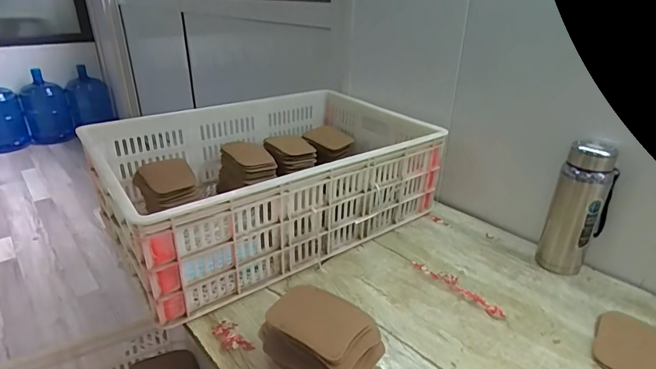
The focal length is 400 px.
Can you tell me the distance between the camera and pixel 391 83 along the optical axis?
1.34m

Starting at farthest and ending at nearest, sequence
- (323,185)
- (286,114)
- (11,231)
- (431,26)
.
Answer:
(11,231) > (431,26) > (286,114) > (323,185)

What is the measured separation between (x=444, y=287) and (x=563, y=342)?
181 millimetres

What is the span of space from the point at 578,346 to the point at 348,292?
338 millimetres

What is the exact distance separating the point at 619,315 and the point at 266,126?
81.8cm

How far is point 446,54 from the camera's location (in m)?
1.25

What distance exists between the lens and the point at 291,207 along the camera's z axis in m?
0.62

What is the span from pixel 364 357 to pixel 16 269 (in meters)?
1.80

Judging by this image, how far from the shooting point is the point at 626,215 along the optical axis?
2.206 feet

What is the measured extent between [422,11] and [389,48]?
5.34 inches

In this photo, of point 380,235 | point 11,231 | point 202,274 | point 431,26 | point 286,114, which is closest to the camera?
point 202,274

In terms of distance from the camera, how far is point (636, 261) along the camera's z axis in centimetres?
67.6

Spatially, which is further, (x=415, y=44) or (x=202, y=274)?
(x=415, y=44)

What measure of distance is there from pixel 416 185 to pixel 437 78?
653 mm

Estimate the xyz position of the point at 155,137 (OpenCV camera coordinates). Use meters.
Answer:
(-0.375, -0.103, 0.861)

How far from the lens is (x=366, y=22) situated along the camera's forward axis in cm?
108.0

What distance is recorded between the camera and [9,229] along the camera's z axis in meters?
2.01

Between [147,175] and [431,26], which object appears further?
[431,26]

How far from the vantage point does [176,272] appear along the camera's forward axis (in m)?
0.53

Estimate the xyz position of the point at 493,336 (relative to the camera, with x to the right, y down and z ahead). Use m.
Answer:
(0.238, 0.218, 0.569)

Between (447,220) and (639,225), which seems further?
(447,220)

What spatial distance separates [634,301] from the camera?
0.65 m

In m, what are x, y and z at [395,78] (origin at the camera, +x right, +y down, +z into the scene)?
(0.227, -0.354, 1.323)
